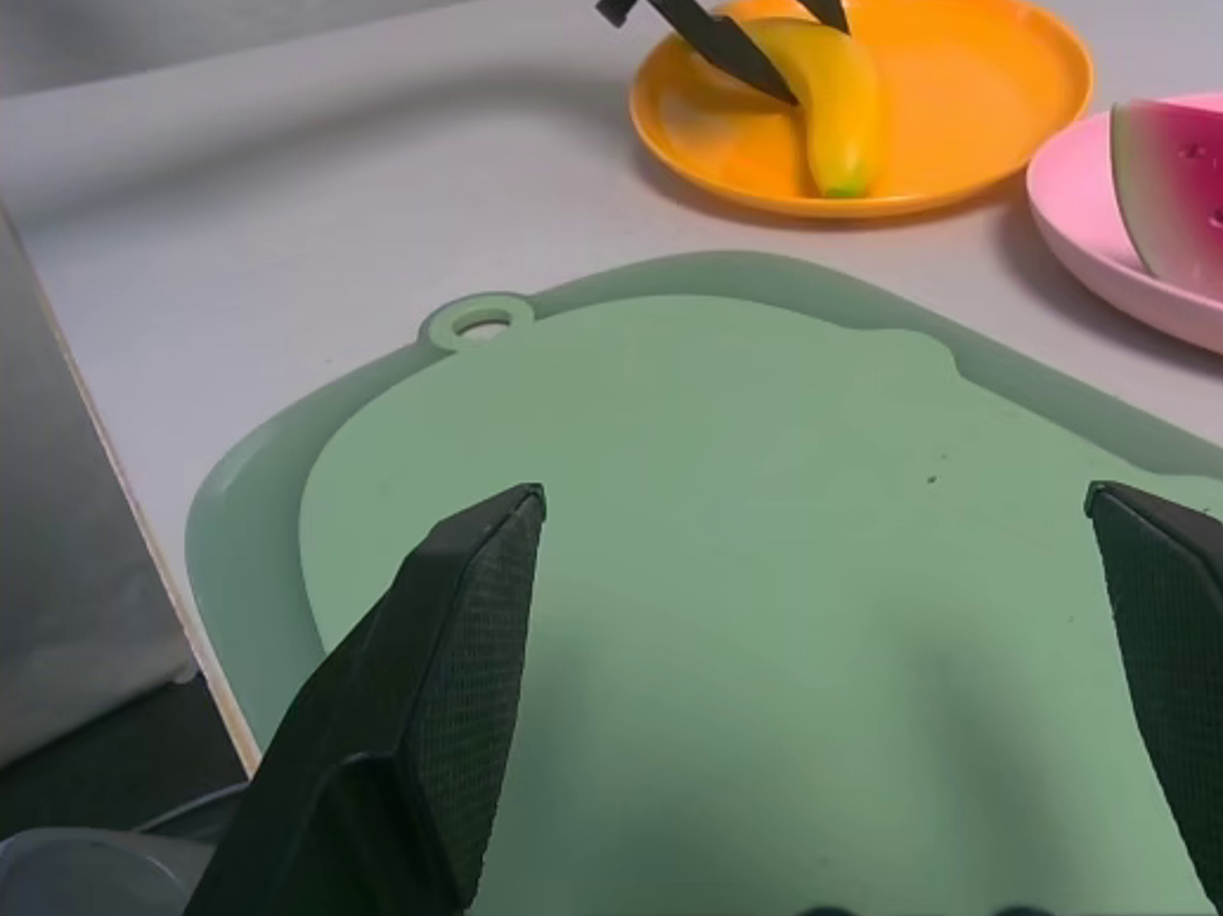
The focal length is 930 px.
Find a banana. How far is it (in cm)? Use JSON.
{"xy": [829, 69], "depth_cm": 40.3}
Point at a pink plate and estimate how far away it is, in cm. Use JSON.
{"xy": [1070, 183], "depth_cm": 34.7}
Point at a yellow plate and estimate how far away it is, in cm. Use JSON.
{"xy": [985, 72], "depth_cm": 45.4}
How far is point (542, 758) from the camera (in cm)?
19.2
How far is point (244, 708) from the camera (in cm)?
20.1
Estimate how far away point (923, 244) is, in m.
0.357
